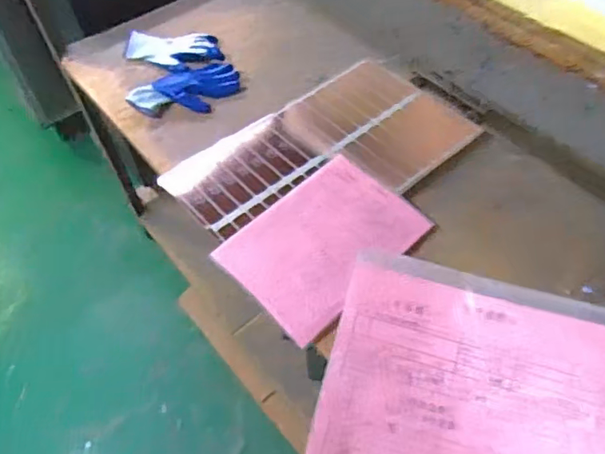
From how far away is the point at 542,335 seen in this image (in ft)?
1.214

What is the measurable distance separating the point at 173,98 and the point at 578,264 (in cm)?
80.2

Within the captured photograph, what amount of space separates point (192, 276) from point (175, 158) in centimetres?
67.7

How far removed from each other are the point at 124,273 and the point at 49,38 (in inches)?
31.31

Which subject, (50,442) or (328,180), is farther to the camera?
(50,442)

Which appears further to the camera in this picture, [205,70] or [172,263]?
[172,263]

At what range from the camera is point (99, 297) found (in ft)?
5.536

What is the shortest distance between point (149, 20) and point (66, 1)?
0.618 feet

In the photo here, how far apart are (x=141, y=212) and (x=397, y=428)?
54.91 inches

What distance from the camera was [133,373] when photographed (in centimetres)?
154.0

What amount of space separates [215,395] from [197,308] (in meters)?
0.265

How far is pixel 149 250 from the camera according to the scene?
175.2cm

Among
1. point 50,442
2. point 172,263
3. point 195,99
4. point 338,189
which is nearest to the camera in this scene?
point 338,189

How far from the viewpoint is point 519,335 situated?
0.375 metres

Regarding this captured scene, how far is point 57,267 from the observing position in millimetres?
1759

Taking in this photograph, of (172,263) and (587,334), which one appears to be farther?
(172,263)

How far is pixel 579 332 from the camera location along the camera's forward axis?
1.185 feet

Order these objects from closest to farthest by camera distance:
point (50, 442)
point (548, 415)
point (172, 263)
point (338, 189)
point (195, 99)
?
point (548, 415)
point (338, 189)
point (195, 99)
point (50, 442)
point (172, 263)

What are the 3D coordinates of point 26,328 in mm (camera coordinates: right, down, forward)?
(-865, 317, 1644)

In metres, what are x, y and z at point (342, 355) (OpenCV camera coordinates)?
(0.029, 0.094, 0.381)

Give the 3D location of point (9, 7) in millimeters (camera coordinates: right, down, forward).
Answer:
(-893, -668, 1595)

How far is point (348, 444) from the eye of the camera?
0.375 meters

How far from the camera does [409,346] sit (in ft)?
1.264
